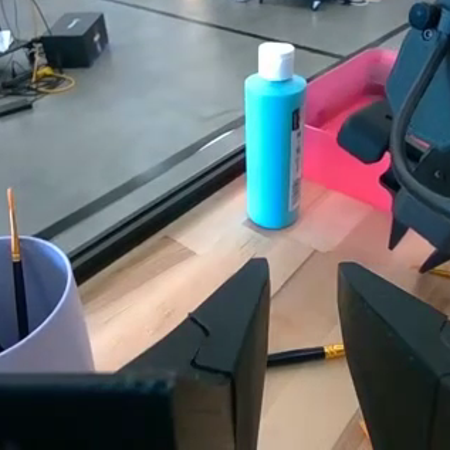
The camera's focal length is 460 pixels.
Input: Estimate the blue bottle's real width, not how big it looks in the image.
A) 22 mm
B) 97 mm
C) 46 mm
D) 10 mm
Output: C
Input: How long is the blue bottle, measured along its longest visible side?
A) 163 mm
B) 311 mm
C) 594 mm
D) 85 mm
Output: A
